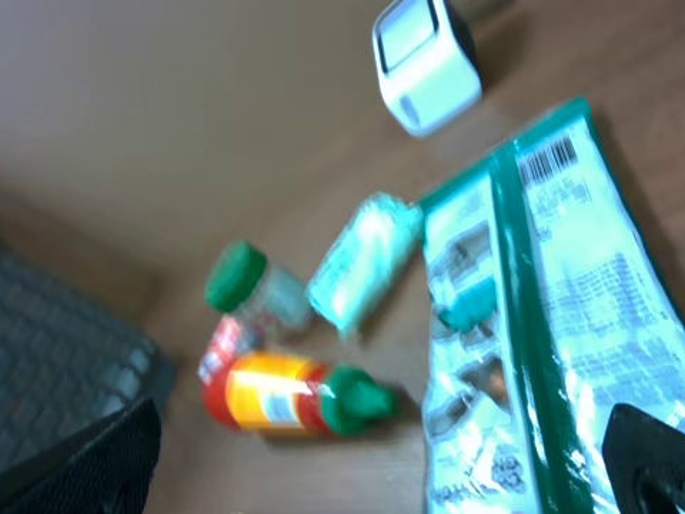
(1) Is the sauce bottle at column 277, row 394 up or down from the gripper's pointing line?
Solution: In the gripper's own frame, the vertical direction toward the sauce bottle at column 277, row 394 is down.
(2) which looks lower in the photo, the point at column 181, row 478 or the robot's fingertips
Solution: The point at column 181, row 478 is lower in the photo.
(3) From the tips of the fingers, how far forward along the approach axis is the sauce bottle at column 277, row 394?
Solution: About 168 millimetres, forward only.
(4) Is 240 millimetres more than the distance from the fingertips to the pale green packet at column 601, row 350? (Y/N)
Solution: Y
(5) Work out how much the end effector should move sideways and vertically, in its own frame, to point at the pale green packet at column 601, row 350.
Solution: It's 91 millimetres to the right and 44 millimetres down.
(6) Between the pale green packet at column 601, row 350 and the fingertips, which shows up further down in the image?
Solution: In the image, the fingertips appear further down.
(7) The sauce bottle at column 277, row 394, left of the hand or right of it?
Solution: Confirmed: left.
